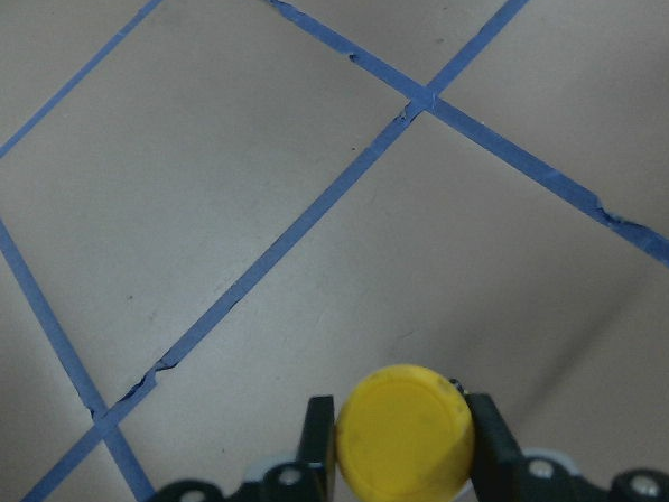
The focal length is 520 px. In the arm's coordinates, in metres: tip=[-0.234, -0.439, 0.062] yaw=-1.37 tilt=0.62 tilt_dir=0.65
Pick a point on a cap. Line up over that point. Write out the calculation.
Cap: pixel (407, 433)
Going straight down, the gripper lands at: (400, 432)
Error right in the image ≈ 0.008 m
Error up in the image ≈ -0.003 m
Image right, in the arm's axes = (cos(yaw), sin(yaw)) = (cos(-1.37), sin(-1.37)) = (0.199, -0.980)
Image up, in the arm's axes = (-sin(yaw), cos(yaw)) = (0.980, 0.199)
Move = error right × image right + error up × image up = 0.008 × (0.199, -0.980) + (-0.003) × (0.980, 0.199) = (-0.001, -0.008) m
Target = tip + move = (-0.234, -0.439) + (-0.001, -0.008) = (-0.235, -0.447) m
Length of the move = √((-0.001)² + (-0.008)²) = 0.008 m
Already lined up (within 0.02 m)? 0.008 < 0.02, so yes
